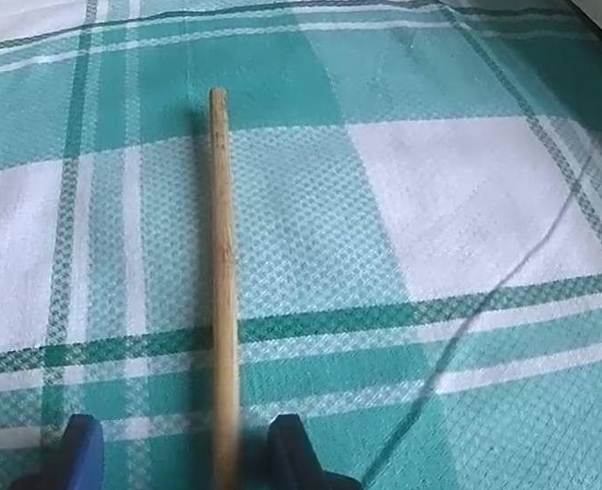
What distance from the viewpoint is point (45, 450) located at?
11.7 cm

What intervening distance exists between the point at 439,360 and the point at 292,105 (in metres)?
0.11

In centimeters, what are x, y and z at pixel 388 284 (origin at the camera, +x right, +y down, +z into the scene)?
(2.5, 1.1, 15.6)

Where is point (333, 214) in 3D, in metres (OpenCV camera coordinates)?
(0.010, -0.009, 0.171)

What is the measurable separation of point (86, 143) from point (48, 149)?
1.4cm

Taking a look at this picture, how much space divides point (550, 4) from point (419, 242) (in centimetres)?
22.4

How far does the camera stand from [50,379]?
0.13 metres

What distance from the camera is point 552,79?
0.768ft

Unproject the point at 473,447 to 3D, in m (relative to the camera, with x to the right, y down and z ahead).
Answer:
(0.045, 0.049, 0.128)

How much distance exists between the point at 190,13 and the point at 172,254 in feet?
0.48

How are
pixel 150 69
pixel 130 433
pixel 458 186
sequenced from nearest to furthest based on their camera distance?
pixel 130 433 < pixel 458 186 < pixel 150 69

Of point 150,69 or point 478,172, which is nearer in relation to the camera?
point 478,172

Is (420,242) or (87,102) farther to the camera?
(87,102)

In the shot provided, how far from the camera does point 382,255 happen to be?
16.2cm

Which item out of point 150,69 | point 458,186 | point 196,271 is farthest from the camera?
point 150,69

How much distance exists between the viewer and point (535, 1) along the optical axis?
28.8 cm

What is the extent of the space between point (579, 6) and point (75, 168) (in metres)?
0.28

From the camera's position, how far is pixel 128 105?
0.20 m

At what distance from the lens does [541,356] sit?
5.69 inches

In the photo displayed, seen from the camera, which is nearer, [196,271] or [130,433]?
[130,433]

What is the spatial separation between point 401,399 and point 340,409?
1.6 cm

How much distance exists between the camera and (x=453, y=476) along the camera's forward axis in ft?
0.40

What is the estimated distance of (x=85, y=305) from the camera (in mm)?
145
